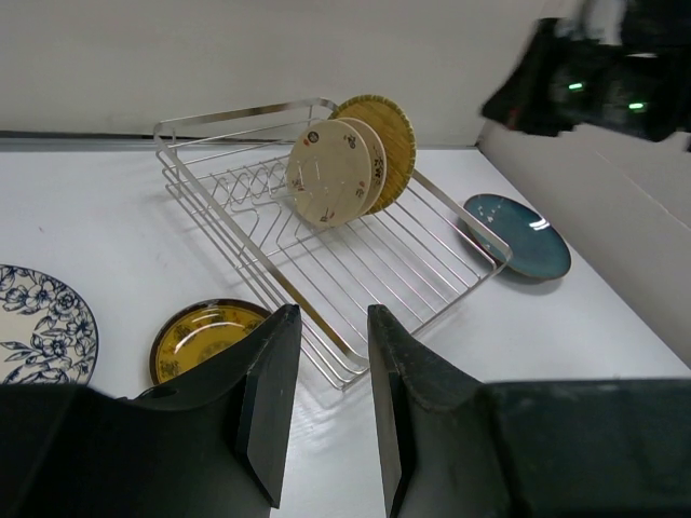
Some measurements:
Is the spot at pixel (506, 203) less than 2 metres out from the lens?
Yep
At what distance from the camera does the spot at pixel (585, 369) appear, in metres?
Roughly 0.615 metres.
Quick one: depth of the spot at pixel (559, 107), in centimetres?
The depth is 36.4 centimetres.
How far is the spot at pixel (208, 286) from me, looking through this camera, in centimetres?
Looks like 51.3 centimetres.
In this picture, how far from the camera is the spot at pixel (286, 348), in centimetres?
Roughly 12.3 centimetres.
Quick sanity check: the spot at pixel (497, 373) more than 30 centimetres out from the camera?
Yep
